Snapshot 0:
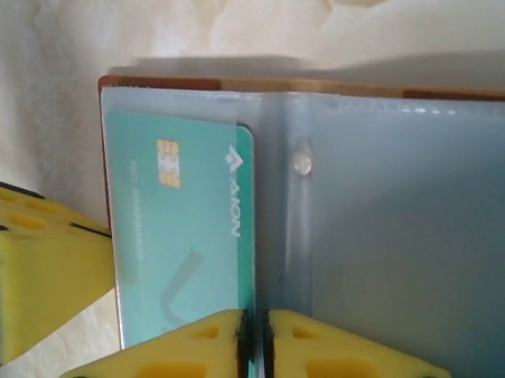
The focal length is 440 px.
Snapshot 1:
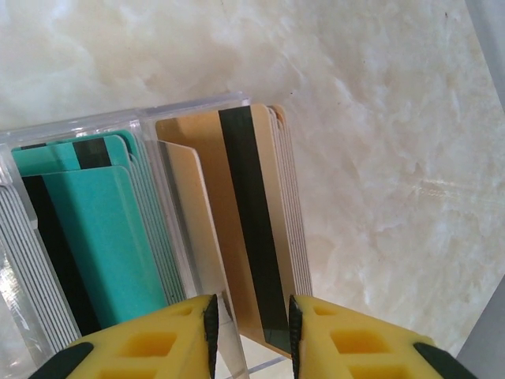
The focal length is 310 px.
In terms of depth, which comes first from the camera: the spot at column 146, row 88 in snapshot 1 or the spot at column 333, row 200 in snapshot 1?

spot at column 146, row 88 in snapshot 1

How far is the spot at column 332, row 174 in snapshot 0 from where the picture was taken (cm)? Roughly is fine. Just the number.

8

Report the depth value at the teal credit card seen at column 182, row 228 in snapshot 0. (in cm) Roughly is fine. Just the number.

11

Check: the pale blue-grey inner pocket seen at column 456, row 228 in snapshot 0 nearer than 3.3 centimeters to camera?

no

